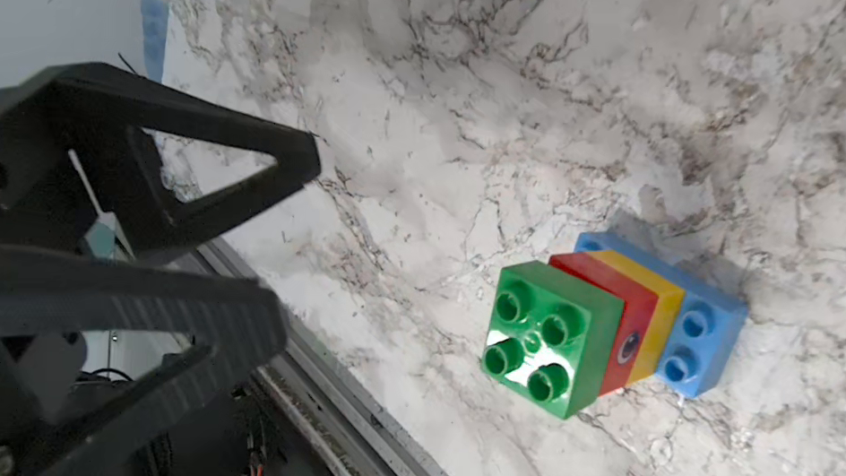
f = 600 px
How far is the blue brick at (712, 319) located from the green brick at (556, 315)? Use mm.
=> about 65 mm
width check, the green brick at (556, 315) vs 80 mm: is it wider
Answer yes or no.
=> no
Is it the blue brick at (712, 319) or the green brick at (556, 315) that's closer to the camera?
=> the green brick
